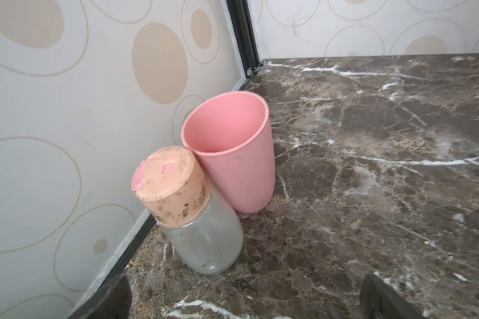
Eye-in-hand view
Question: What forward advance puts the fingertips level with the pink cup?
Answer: About 16.1 centimeters.

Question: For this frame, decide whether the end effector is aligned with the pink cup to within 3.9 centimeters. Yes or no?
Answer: Yes.

